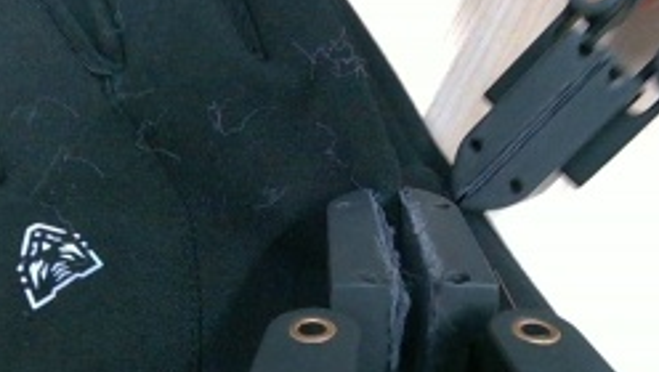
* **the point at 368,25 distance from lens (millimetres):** 155
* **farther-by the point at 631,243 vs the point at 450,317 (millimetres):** 65
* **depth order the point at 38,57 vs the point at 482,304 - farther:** point at 38,57
